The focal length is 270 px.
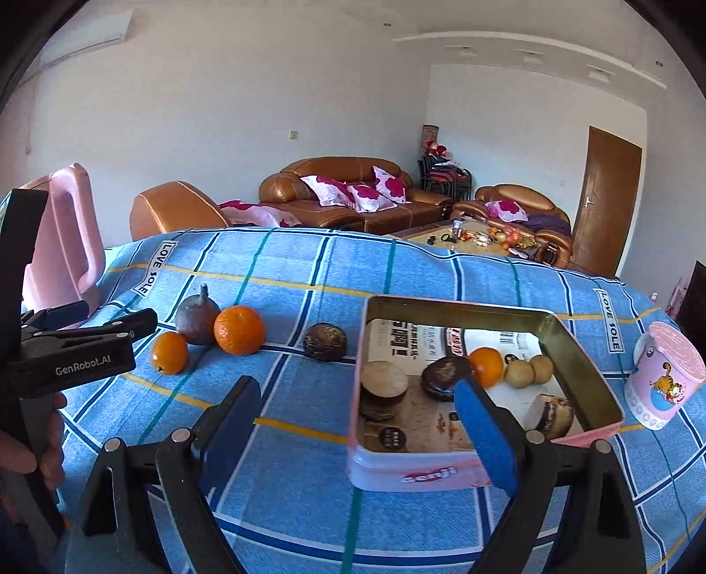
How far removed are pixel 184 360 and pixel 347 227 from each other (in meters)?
1.907

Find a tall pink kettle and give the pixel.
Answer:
[66, 247]

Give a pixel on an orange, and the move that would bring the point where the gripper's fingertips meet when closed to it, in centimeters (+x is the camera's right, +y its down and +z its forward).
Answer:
(486, 367), offset (10.1, 1.3, 6.2)

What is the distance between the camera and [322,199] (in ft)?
6.751

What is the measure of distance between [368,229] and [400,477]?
213.7 cm

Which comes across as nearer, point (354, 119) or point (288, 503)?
point (288, 503)

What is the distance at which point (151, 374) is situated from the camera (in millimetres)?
188

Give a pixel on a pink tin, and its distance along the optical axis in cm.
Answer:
(411,473), 11.6 cm

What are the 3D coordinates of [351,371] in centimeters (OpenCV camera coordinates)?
(-0.4, 5.7, 22.2)

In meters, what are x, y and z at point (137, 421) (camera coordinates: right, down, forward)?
(-0.171, 0.091, 0.145)

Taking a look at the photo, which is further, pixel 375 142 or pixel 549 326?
pixel 375 142

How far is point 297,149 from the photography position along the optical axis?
2.374m

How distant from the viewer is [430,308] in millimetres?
244

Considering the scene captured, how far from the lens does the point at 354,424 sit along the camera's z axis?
0.127 metres

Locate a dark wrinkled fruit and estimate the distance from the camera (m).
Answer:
[324, 341], 0.224 m

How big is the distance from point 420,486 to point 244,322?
182 mm

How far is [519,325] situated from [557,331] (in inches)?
1.74

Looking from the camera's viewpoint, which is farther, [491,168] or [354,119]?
[491,168]

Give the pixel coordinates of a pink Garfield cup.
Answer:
(664, 382)

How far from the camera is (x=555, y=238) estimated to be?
232.3cm

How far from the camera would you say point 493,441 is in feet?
0.233

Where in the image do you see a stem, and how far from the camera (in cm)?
(204, 292), 21.6 cm

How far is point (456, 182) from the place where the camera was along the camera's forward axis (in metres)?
3.327
